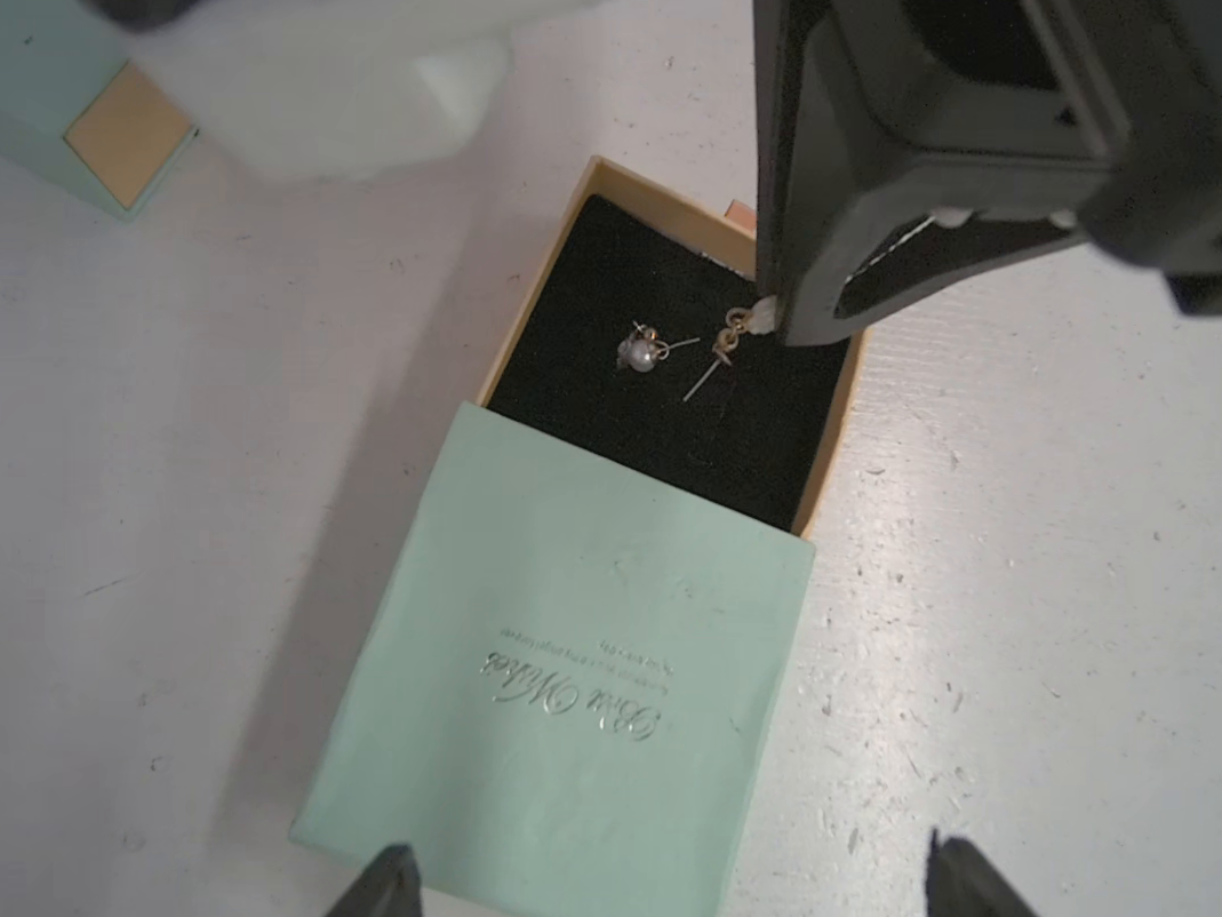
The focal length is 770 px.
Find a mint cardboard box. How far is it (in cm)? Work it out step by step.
Pixel: (548, 731)
Edges: (425, 491), (793, 632)
Span in pixels = √((793 − 425)² + (632 − 491)²) = 394 px
Actual span ≈ 8.9 cm
Depth = focal length × actual span / span in pixels = 770 × 8.9 / 394 = 17.4 cm
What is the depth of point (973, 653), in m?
0.221
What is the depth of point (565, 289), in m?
0.211
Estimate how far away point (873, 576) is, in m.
0.220
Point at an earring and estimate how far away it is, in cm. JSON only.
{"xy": [647, 350], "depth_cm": 20.9}
